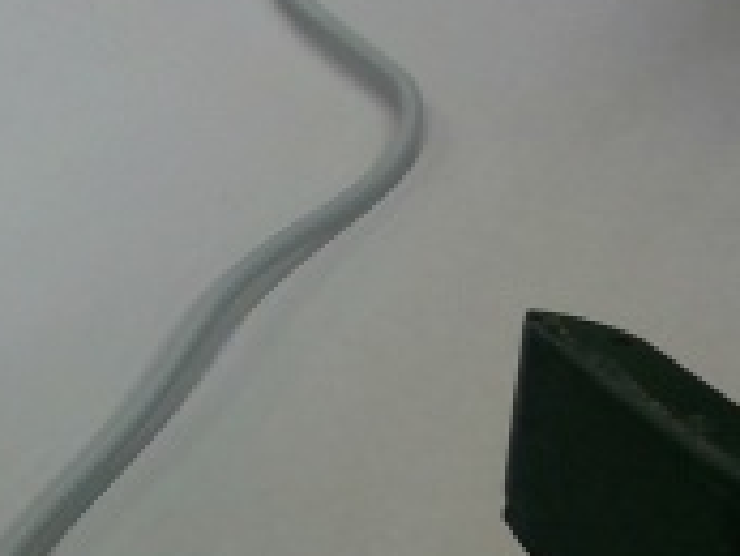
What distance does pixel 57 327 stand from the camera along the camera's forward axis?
25.9cm

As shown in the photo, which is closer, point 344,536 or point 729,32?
point 344,536

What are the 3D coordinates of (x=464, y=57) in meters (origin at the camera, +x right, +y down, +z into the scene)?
(0.034, -0.085, 0.377)

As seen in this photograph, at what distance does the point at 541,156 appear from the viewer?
1.121 feet

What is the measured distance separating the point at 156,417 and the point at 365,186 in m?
0.111

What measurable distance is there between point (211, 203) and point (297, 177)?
0.032m

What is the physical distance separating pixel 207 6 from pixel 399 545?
245mm

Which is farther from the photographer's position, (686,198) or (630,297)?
(686,198)

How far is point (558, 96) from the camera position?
0.366 meters

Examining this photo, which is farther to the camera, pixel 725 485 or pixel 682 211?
pixel 682 211

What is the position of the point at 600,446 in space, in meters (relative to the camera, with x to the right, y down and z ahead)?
(0.021, 0.016, 0.093)

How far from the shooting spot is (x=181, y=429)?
0.798 ft

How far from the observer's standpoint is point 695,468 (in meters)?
0.082

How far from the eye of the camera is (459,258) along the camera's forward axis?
301 millimetres

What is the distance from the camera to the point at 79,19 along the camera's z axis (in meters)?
0.366

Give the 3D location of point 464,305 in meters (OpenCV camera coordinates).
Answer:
(0.026, 0.009, 0.289)

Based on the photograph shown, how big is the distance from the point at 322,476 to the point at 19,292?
0.107 metres

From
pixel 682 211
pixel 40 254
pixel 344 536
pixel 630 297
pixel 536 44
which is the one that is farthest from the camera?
pixel 536 44

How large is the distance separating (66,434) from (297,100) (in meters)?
0.162

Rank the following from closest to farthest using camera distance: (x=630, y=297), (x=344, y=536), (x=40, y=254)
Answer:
(x=344, y=536) → (x=40, y=254) → (x=630, y=297)

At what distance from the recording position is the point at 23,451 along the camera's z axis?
0.230 m

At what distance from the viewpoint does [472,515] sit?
24.1 centimetres

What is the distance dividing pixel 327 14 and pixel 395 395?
0.583 feet
